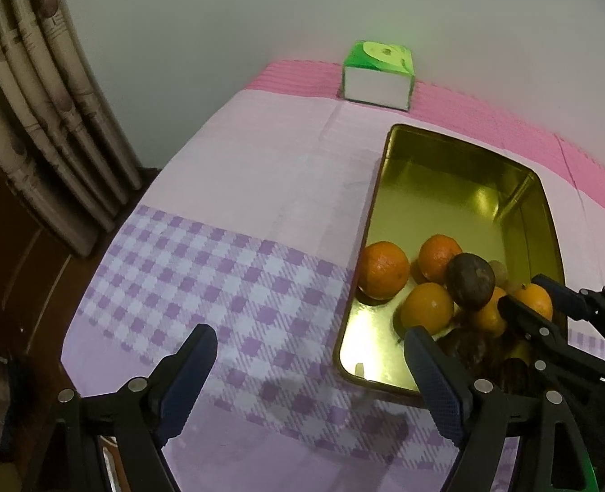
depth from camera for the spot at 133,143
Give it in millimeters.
around 834 mm
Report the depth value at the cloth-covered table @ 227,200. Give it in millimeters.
around 260 mm
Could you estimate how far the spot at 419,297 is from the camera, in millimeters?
around 172 mm
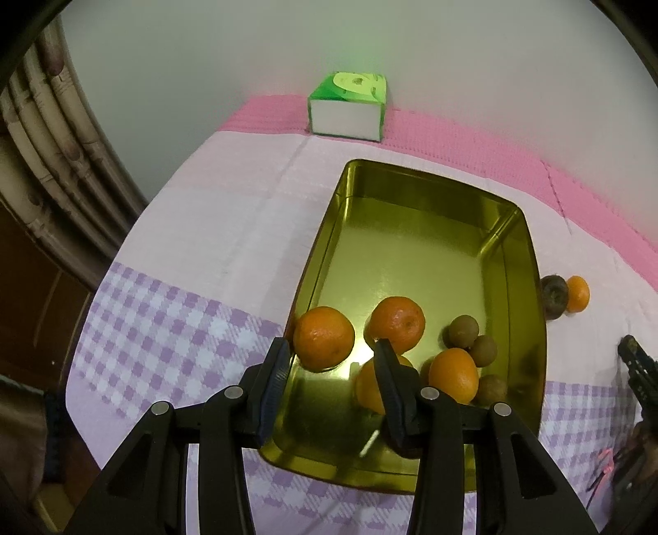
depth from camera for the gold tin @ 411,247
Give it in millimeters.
around 215 mm
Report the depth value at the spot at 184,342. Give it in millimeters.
around 175 mm
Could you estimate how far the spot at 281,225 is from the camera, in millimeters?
around 227 mm
